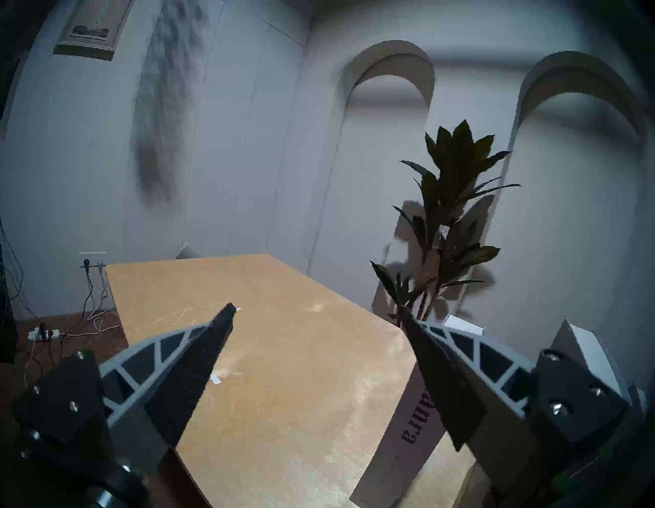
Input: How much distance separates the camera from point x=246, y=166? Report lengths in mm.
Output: About 1985 mm.
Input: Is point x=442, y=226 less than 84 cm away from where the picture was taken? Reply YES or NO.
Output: NO.
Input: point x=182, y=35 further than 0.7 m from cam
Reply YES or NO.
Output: YES.
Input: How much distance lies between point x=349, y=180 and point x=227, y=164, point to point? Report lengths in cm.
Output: About 96.8 cm.
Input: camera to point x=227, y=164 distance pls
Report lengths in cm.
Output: About 185.4 cm.
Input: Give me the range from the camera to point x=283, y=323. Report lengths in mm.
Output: About 599 mm.
